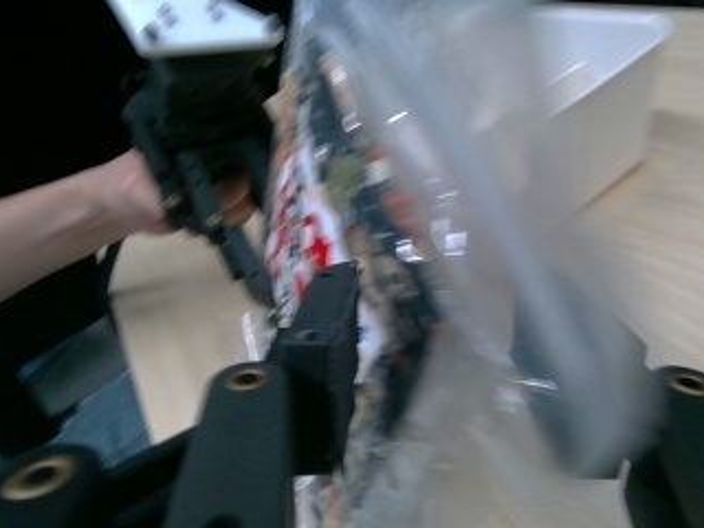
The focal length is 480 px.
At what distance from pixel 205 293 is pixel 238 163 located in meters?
0.16

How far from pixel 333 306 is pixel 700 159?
32.9cm

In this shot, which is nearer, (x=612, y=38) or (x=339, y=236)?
(x=339, y=236)

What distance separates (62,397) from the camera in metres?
1.45

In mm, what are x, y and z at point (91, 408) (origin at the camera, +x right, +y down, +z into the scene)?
(-262, 146, 503)

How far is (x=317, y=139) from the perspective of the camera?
16.7cm

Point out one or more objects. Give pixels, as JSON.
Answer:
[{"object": "blurred bag", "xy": [399, 221]}]

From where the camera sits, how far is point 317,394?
7.7 centimetres

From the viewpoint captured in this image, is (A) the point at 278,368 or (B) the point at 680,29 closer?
(A) the point at 278,368

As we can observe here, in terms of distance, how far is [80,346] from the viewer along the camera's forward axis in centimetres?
159.7

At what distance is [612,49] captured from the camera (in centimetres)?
30.0

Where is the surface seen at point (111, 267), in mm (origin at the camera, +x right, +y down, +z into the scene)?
(-240, 3, 499)

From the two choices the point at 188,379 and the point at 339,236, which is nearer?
the point at 339,236

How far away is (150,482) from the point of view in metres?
0.07

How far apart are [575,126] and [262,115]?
17.6cm

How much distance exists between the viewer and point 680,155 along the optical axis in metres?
0.31

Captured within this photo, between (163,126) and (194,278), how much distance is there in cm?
19.2

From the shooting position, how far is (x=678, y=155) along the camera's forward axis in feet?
1.02
